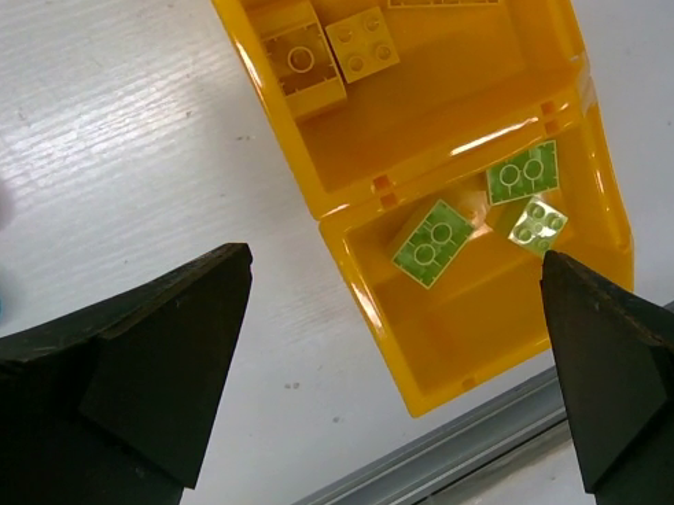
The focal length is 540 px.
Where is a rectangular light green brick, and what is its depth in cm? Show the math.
Pixel: (529, 173)
Edges: (487, 186), (556, 163)
Apparent size = √((556 - 487)² + (186 - 163)²) = 73 px
Physical size ≈ 4.6 cm
Depth = focal length · physical size / apparent size = 540 · 4.6 / 73 = 34.0 cm
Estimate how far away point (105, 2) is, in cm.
26.7
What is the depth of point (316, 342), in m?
0.34
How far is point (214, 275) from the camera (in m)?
0.13
